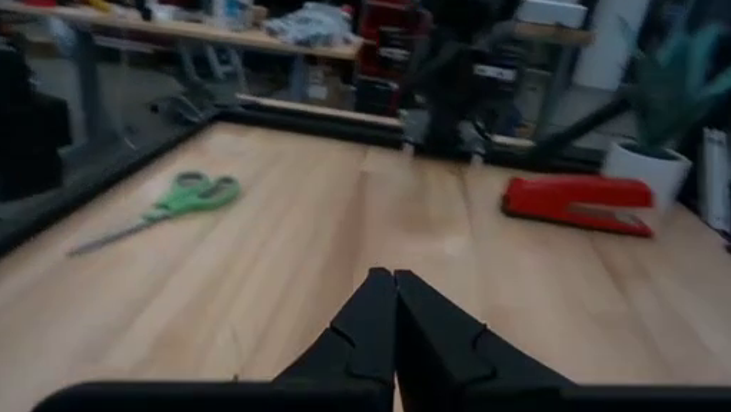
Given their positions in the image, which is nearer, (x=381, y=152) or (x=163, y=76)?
(x=381, y=152)

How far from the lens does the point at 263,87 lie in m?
4.036

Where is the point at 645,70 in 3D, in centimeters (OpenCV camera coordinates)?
(35.4, -17.0, 59.0)

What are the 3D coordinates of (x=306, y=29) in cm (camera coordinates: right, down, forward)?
(-27.4, -82.3, 216.8)

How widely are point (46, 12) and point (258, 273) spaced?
7.922ft

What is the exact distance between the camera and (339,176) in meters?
0.605

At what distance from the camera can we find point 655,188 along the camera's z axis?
0.627 m

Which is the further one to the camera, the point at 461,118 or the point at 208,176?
the point at 461,118

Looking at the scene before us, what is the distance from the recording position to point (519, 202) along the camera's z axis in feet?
1.815

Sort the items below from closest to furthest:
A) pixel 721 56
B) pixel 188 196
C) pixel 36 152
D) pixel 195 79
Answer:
pixel 188 196
pixel 721 56
pixel 36 152
pixel 195 79

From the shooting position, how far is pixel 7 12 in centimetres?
216.1

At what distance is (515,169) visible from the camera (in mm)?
726

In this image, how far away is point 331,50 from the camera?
211.6cm

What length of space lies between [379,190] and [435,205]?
71 millimetres

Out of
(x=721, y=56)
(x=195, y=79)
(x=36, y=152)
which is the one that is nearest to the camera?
(x=721, y=56)

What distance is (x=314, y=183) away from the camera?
0.573 meters

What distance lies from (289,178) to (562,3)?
86.71 inches

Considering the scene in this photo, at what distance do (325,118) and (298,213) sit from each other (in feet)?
1.081

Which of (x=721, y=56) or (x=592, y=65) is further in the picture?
(x=592, y=65)

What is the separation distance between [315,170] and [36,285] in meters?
0.344

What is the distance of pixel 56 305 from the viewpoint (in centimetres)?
31.8

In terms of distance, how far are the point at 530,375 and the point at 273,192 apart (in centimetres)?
49.4

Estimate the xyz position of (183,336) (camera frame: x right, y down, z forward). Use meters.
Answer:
(-0.123, 0.089, 0.308)
